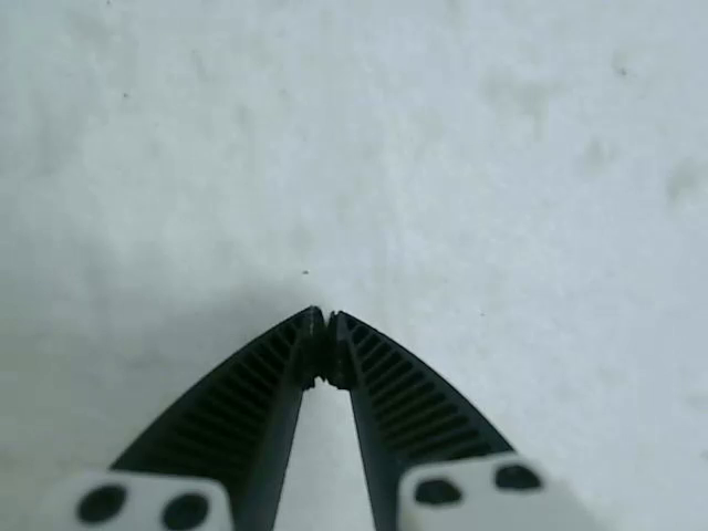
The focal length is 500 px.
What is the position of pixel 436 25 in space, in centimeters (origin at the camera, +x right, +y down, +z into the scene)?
(2.5, -6.4, 13.9)

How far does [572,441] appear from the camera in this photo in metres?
0.144

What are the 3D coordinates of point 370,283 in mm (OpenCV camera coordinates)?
(6, 7, 135)

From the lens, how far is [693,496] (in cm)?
15.1

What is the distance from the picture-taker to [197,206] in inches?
5.00

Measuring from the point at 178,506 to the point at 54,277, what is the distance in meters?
0.074

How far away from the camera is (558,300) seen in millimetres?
144

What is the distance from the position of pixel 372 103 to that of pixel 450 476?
9.6 centimetres

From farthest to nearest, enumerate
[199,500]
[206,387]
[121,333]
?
[121,333], [206,387], [199,500]

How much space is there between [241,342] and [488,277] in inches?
2.73

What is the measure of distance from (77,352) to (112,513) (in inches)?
2.43

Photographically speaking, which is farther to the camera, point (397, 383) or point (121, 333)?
point (121, 333)

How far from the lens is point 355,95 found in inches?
5.30

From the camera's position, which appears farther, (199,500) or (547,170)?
(547,170)

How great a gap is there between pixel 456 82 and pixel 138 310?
103 mm

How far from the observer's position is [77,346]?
0.399ft

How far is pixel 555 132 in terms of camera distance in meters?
0.145

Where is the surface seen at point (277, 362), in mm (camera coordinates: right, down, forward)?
(-15, 22, 108)

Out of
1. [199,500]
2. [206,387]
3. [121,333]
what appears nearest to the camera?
[199,500]

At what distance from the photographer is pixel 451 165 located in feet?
0.457

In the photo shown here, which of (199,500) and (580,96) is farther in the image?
(580,96)

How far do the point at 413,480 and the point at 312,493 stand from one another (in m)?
0.064

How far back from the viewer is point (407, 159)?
137mm
